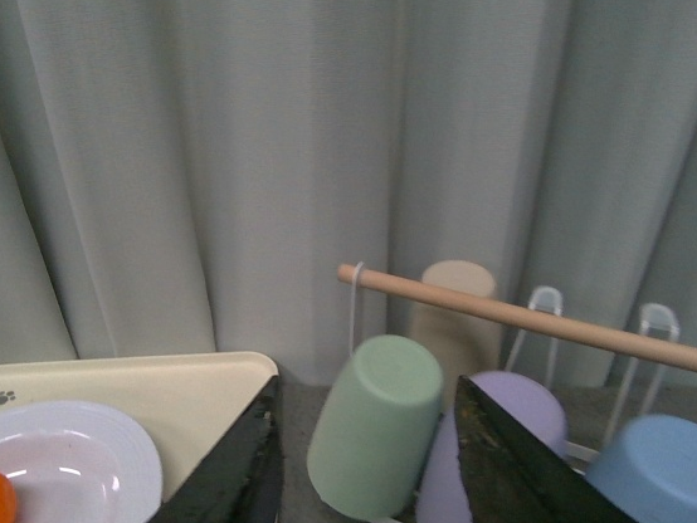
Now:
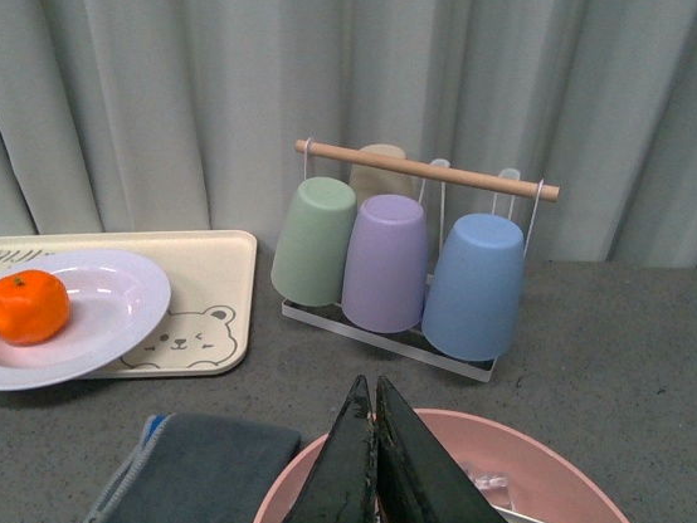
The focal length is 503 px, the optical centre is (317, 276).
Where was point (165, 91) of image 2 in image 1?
[151, 188]
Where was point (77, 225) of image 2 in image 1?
[42, 352]
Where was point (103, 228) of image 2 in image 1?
[77, 352]
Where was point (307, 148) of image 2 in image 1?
[357, 279]
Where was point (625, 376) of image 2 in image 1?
out of view
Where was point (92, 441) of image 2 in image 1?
out of view
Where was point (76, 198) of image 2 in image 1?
[38, 320]
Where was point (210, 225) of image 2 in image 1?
[216, 345]
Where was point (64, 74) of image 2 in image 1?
[16, 168]
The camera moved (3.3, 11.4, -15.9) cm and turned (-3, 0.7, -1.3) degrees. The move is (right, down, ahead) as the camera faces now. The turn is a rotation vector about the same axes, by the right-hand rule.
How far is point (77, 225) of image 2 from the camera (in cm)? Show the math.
In image 1: (42, 352)
Lens distortion: small
Corrected for the turn = (42, 352) rotated by (3, -0.7, 1.3) degrees = (34, 319)
Disparity in y = 319 − 225 = 94 px
Pixels from centre = 319 − 276 = 43 px
Depth = (focal length × move down − pixels from centre × move ahead) ÷ disparity = (503 × 11.4 − 43 × (-15.9)) ÷ 94 = (5734.2 − (-683.7)) ÷ 94 = 6417.9 ÷ 94 = 68.3 cm
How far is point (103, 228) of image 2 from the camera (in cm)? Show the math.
In image 1: (77, 352)
Lens distortion: small
Corrected for the turn = (77, 352) rotated by (3, -0.7, 1.3) degrees = (70, 320)
Disparity in y = 320 − 228 = 92 px
Pixels from centre = 320 − 276 = 44 px
Depth = (focal length × move down − pixels from centre × move ahead) ÷ disparity = (503 × 11.4 − 44 × (-15.9)) ÷ 92 = (5734.2 − (-699.6)) ÷ 92 = 6433.8 ÷ 92 = 69.9 cm
